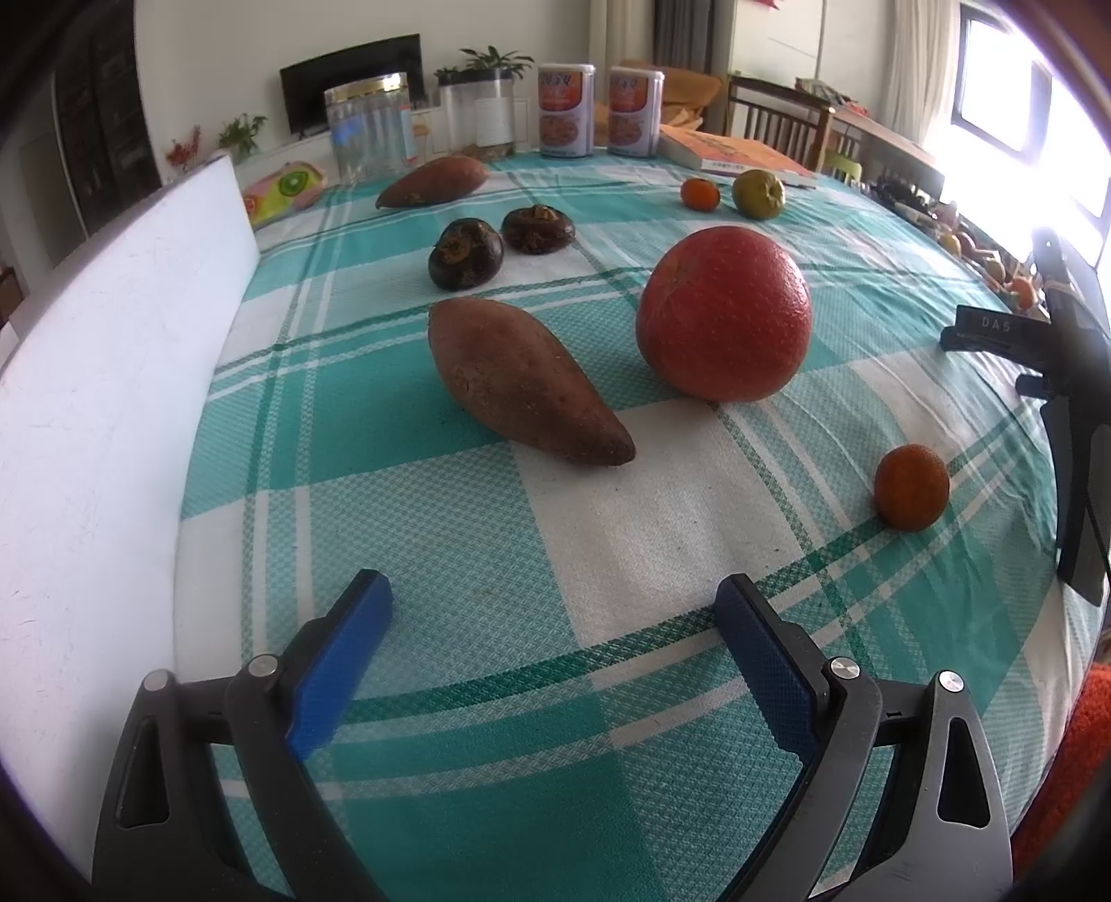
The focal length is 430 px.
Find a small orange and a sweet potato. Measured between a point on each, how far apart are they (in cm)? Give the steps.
Small orange: pixel (912, 477), depth ≈ 11.1 cm
Sweet potato: pixel (511, 374), depth ≈ 12.8 cm
Difference in the image plane ≈ 14.3 cm
Depth difference = 12.8 − 11.1 = 1.7 cm
Straight-line distance = √(difference in the image plane² + depth difference²) = √(14.3² + 1.7²) = 14.4 cm
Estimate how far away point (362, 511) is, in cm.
12.9
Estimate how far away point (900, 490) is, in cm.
11.4
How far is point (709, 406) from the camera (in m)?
0.157
